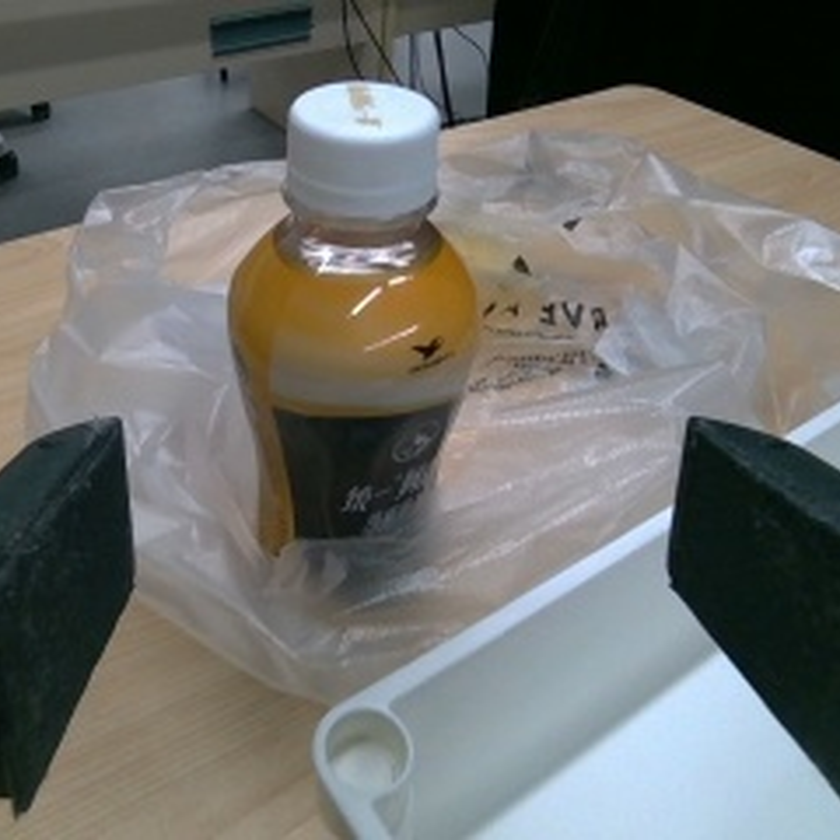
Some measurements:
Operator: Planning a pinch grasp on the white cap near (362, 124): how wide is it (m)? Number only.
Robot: 0.029
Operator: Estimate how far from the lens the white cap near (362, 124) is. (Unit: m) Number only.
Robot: 0.142
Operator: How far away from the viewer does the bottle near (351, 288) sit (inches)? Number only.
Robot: 6.1
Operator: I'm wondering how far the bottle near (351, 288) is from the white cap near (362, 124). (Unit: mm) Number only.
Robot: 31
